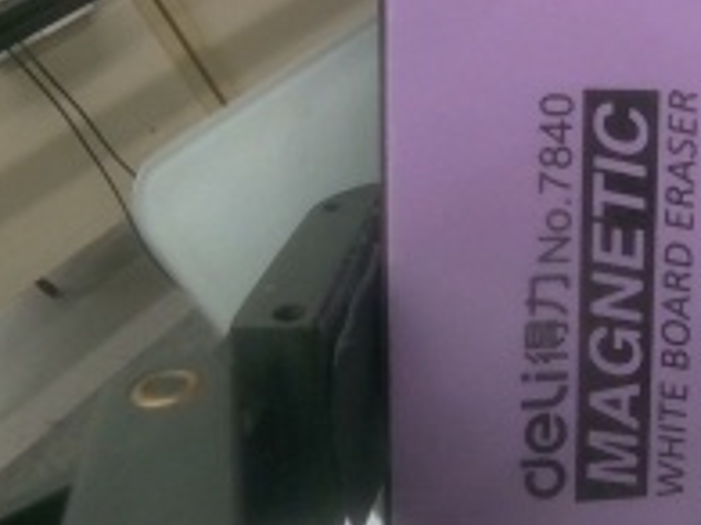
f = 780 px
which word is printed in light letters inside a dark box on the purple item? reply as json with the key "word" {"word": "MAGNETIC"}
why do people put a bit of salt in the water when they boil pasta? it seasons the pasta as it cooks, so it tastes less bland.
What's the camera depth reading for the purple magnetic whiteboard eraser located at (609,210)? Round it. ~8 cm
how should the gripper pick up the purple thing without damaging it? hold it by opposite sides with a gentle, even squeeze so it doesn't get crushed or slip.
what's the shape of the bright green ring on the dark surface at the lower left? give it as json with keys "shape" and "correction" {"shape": "oval", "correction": "the ring is gold or brass coloured, not bright green"}
